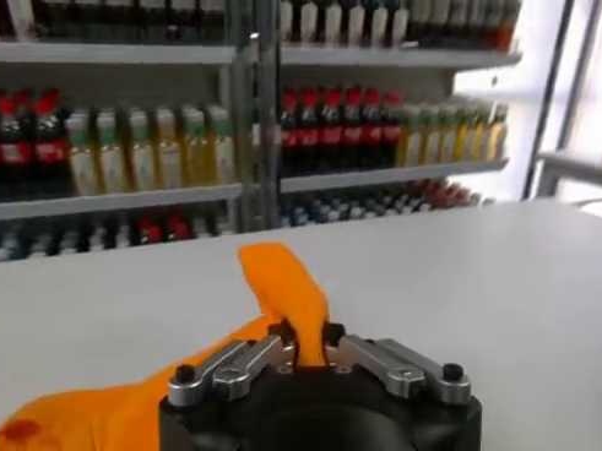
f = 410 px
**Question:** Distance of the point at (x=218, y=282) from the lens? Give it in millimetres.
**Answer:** 491 millimetres

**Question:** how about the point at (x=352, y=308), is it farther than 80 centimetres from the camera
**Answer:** no

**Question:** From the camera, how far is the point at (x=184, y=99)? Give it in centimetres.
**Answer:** 134.6 centimetres

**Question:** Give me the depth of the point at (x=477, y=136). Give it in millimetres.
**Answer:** 1422 millimetres

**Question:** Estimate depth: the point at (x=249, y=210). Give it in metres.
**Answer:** 1.155 metres

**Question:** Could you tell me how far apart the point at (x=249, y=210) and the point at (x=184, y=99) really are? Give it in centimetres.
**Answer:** 48.9 centimetres

